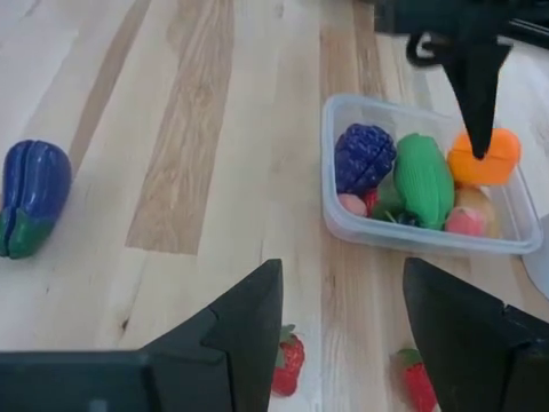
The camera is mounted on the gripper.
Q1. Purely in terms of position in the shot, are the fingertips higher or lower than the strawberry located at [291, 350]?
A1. The fingertips are higher in the shot.

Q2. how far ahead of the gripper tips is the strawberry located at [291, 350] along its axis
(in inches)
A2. 2.7 in along the approach axis.

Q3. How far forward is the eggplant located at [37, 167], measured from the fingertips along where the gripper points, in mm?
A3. 116 mm along the approach axis.

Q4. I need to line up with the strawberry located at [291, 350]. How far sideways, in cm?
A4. Just about 2.1 cm to the left.

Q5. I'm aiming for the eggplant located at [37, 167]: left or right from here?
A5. Left, that's it.

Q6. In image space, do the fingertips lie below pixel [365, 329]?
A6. No.

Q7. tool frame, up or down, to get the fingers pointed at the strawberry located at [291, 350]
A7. It's down in the gripper's frame.

